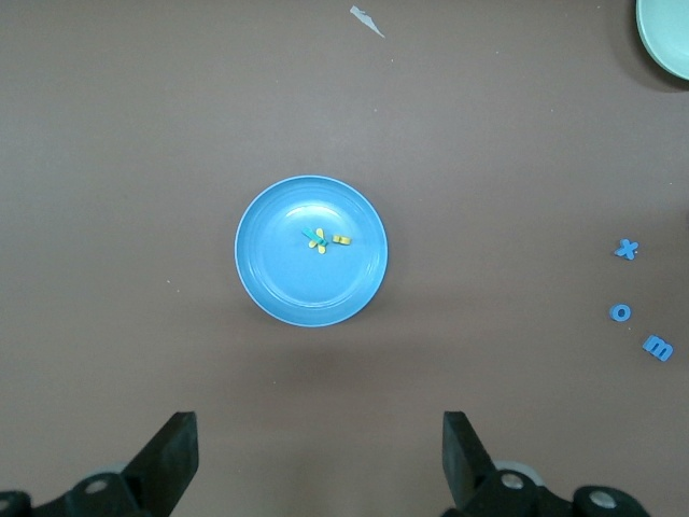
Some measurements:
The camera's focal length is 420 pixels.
[request] For my lab report, what is the width of the blue plate near (307, 288), in cm?
[reply] 19.7
